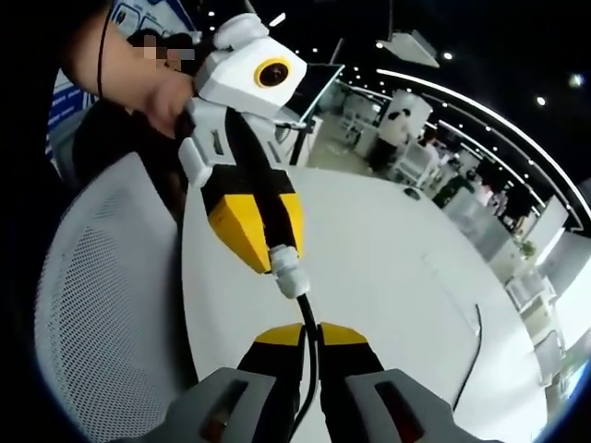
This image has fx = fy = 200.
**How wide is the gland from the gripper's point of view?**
1.5 centimeters.

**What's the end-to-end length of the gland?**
3.1 centimeters.

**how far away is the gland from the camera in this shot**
10.5 centimeters.

